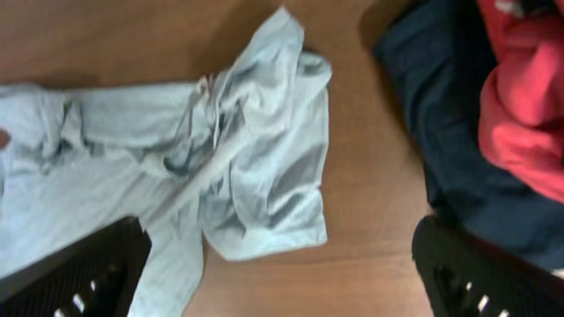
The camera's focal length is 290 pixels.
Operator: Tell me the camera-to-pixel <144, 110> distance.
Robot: around 328 millimetres
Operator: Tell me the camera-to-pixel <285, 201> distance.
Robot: around 292 millimetres
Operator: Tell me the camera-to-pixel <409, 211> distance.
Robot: around 276 millimetres
